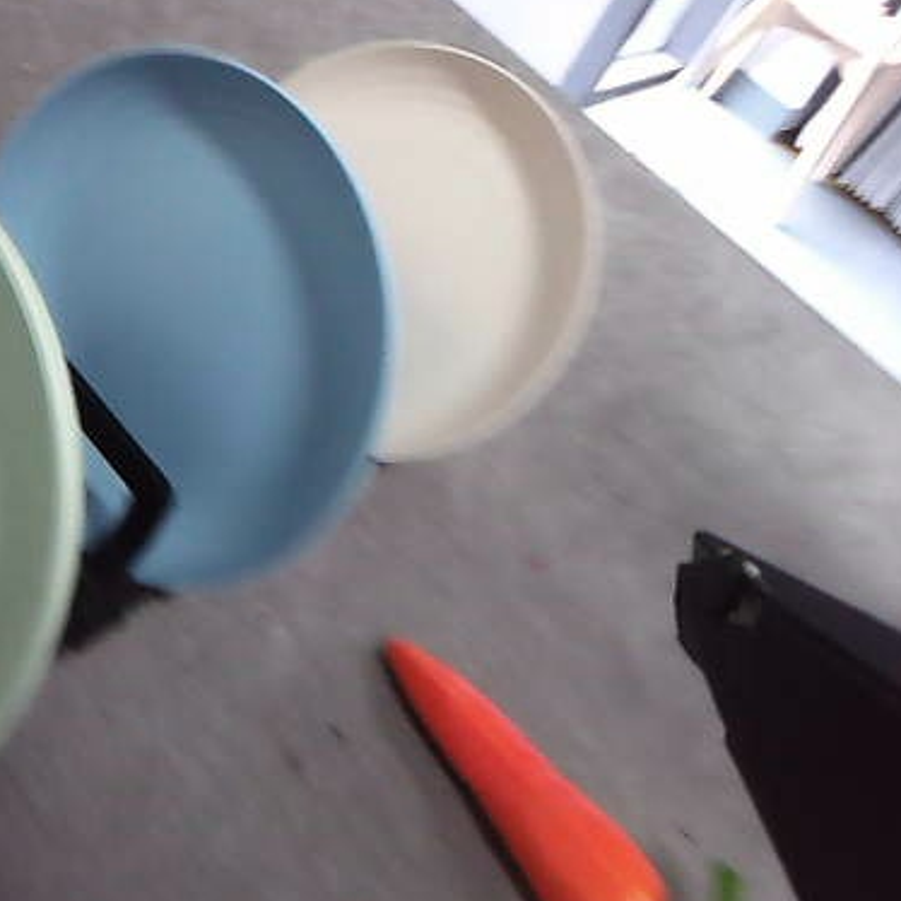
[request] to point at the carrot how must the gripper move in left right and up down
[reply] Slide 10.2 cm right and 25.4 cm down.
[request] The carrot: still ahead of the fingertips after they advance 30 cm in the direction they face? (Y/N)
[reply] N
[request] Distance the end effector must still advance to come level with the blue plate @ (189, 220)?
[reply] Something like 32.8 cm.
